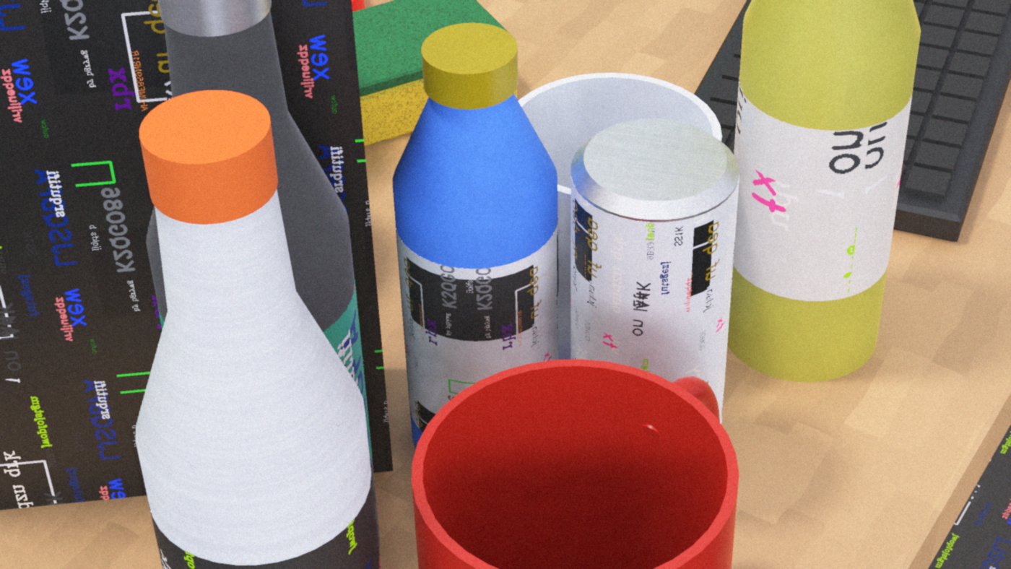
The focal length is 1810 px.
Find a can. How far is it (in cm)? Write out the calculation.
Location: (653, 249)
Edge pixels: (570, 262), (731, 274)
Apparent size = √((731 - 570)² + (274 - 262)²) = 161 px
Physical size ≈ 5.2 cm
Distance from the camera = focal length × physical size / apparent size = 1810 × 5.2 / 161 = 58.5 cm
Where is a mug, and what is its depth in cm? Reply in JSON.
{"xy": [576, 473], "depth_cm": 55.4}
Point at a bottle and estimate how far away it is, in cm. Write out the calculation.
Location: (474, 224)
Edge pixels: (396, 238), (557, 228)
Apparent size = √((557 - 396)² + (238 - 228)²) = 161 px
Physical size ≈ 5.3 cm
Distance from the camera = focal length × physical size / apparent size = 1810 × 5.3 / 161 = 59.6 cm
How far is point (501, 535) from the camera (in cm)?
56.3
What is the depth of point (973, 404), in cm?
67.2
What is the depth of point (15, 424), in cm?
61.6
